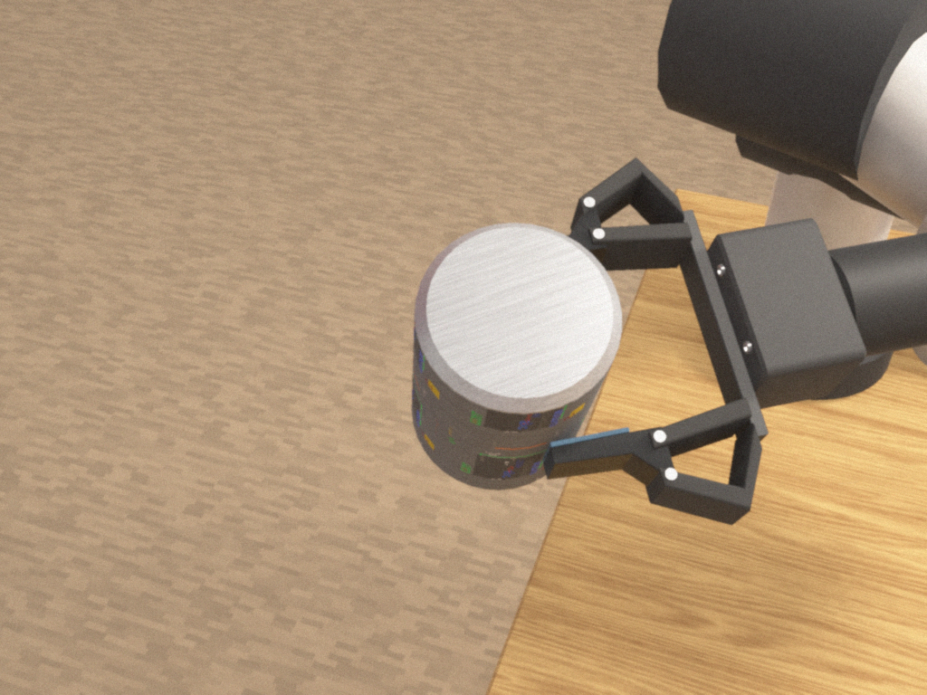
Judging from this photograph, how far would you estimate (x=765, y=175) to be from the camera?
2.530m

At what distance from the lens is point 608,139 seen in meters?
2.647

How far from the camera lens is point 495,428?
383 millimetres

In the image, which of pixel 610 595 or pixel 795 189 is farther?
pixel 795 189

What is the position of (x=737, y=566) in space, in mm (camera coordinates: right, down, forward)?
(151, 120, 588)

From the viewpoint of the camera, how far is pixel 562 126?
269.6 centimetres

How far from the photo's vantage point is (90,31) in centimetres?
308.5

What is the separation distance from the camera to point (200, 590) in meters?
1.615

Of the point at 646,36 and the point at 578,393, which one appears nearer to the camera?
the point at 578,393

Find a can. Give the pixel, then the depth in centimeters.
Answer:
(509,351), 36.9 centimeters

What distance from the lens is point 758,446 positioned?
0.405 metres

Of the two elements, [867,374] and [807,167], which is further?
[867,374]

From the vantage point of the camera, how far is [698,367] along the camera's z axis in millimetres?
712

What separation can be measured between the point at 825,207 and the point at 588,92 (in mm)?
2290

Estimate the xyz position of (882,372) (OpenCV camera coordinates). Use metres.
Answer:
(0.272, 0.016, 0.694)

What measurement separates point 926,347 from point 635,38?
254.4cm

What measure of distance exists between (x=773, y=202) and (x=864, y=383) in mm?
132

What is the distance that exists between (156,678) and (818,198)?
3.999 ft
